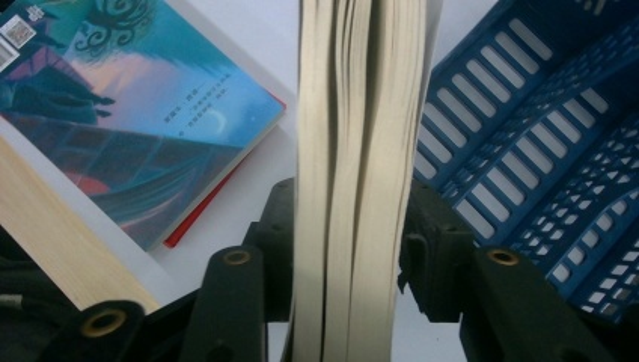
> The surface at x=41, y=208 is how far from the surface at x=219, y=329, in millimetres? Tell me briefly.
The Euclidean distance from the surface at x=219, y=329 to the surface at x=41, y=208 measures 384mm.
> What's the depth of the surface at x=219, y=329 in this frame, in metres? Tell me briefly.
Looking through the camera, the surface at x=219, y=329 is about 0.05m away.
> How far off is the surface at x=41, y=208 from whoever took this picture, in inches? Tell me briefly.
The surface at x=41, y=208 is at a depth of 13in.
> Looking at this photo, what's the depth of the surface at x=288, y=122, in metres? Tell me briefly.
From the lens, the surface at x=288, y=122 is about 0.33m away.
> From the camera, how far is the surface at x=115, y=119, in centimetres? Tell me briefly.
The distance from the camera to the surface at x=115, y=119 is 28cm.
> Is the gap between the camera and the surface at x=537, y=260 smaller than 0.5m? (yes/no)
yes
